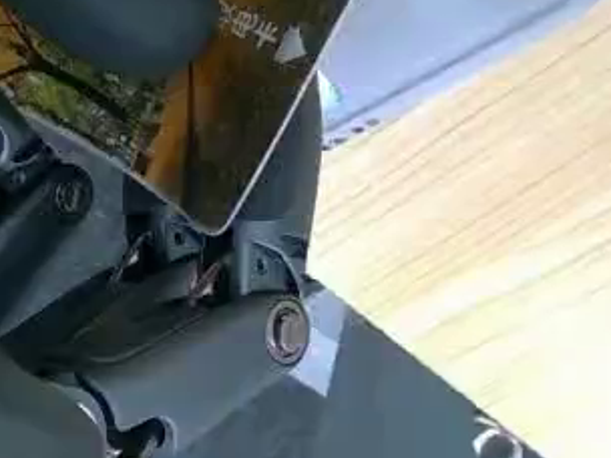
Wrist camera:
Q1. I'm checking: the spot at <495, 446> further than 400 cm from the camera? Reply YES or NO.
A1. NO

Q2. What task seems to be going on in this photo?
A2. A gripper seems to be holding or moving a thin, glossy flat item near a wood-grain surface.

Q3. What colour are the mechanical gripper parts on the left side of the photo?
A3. The gripper parts are dark grey.

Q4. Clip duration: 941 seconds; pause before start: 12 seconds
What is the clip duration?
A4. 941 seconds

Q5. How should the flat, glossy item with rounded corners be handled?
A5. Grip it gently by its edges so its shiny surface isn't scratched or bent.

